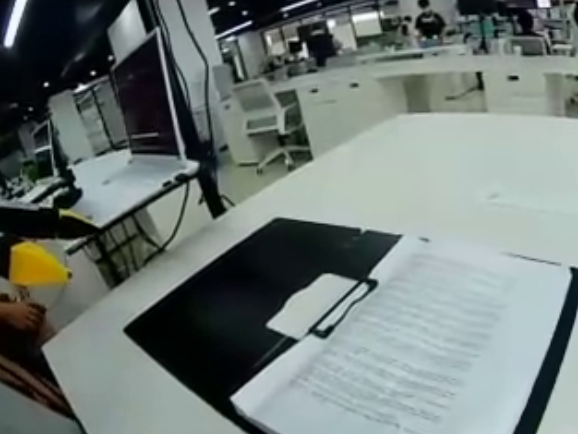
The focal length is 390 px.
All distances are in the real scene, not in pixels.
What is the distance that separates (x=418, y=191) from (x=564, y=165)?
291 millimetres

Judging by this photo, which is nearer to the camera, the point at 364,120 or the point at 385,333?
the point at 385,333

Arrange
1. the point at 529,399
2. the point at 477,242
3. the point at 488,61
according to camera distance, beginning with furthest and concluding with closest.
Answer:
the point at 488,61
the point at 477,242
the point at 529,399

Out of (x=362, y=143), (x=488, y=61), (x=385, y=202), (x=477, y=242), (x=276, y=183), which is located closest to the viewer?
(x=477, y=242)

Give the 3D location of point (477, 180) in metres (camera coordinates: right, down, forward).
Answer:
(0.317, -0.072, 0.610)

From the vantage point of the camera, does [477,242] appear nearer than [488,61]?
Yes

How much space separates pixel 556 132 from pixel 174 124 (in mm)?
824

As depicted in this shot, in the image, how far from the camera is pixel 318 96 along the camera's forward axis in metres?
2.94

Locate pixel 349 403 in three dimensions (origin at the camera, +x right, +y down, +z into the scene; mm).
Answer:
(45, 142, 271)

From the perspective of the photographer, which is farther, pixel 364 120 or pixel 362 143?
pixel 364 120

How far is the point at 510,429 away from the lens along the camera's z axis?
20.6 cm

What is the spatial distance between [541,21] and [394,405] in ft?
16.32

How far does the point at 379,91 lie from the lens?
104.51 inches

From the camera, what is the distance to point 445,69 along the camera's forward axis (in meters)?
2.33

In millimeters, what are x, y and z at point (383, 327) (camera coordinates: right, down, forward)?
(87, 102, 344)

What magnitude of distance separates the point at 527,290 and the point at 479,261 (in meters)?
0.07

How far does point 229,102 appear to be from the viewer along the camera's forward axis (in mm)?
3618

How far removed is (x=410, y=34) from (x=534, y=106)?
12.205 feet

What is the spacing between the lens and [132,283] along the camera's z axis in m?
0.62

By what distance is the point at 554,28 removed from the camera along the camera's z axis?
3.47 meters

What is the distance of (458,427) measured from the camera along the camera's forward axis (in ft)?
0.72

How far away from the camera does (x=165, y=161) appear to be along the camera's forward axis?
70.3cm

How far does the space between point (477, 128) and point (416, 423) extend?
0.85 meters
